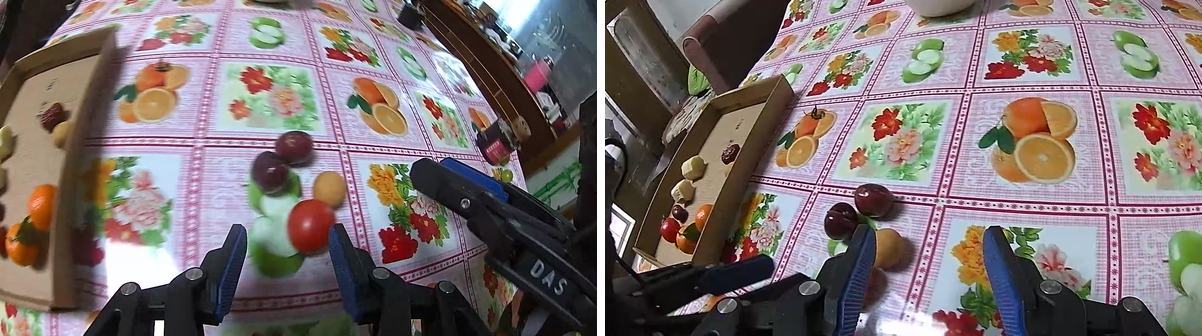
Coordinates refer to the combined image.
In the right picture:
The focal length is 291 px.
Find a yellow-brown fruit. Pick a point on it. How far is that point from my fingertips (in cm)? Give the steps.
Where the fingertips would meet: at (930, 238), depth ≈ 12.9 cm
Yellow-brown fruit: at (892, 248), depth ≈ 18.1 cm
Forward = object depth − fingertip depth = 18.1 − 12.9 = 5.2 cm
Right of the fingertips ≈ -2.4 cm
Down from the fingertips ≈ 2.2 cm
Total distance = √(forward² + right² + down²) = √(5.2² + (-2.4)² + 2.2²) = 6.1 cm
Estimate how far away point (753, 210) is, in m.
0.270
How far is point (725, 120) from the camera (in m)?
0.418
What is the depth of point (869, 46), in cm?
40.1
